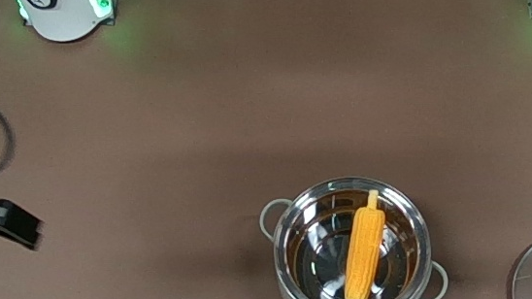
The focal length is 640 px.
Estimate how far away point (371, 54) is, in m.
1.24
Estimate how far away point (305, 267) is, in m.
1.05
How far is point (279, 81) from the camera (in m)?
1.23
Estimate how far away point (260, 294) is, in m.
1.08
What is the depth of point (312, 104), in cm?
121.3
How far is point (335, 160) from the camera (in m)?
1.17
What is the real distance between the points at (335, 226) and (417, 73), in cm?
37.1
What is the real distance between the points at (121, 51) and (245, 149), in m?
0.34
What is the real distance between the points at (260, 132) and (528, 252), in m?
0.53
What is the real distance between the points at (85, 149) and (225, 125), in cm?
26.4
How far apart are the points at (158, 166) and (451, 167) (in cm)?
53.9
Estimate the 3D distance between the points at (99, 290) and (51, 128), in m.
0.34
